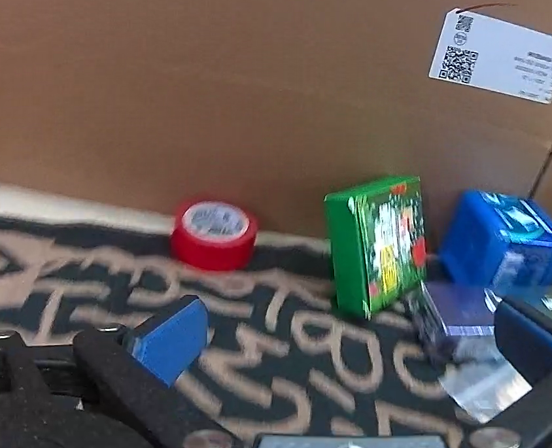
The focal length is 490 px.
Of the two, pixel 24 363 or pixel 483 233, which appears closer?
pixel 24 363

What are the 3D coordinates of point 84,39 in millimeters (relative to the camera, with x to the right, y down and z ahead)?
(-101, -91, 223)

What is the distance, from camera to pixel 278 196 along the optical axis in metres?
0.279

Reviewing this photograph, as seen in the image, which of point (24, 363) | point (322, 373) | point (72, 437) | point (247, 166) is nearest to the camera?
point (72, 437)

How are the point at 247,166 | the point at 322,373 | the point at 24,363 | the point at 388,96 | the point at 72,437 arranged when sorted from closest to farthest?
the point at 72,437 < the point at 24,363 < the point at 322,373 < the point at 388,96 < the point at 247,166

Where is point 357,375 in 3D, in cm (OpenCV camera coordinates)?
(3.5, 7.0, 21.3)

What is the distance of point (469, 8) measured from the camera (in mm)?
213

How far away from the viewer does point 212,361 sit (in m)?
0.205

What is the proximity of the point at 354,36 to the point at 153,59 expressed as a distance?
10.2 cm

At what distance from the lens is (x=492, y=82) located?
0.237m

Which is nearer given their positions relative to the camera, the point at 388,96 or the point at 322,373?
the point at 322,373

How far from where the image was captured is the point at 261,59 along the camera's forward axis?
0.232 meters

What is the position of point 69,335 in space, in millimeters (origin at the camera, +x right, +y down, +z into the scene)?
(-92, 50, 198)

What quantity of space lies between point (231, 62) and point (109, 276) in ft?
0.399

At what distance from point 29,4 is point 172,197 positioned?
13.6 cm

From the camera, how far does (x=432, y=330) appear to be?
0.223 meters

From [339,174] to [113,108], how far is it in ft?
0.429

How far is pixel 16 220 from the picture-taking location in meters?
0.250

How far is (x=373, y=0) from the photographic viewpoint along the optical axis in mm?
213

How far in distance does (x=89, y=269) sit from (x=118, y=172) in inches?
2.52

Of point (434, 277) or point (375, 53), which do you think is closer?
point (375, 53)

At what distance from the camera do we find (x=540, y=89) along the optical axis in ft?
0.781

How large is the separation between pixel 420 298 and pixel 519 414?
0.181 meters
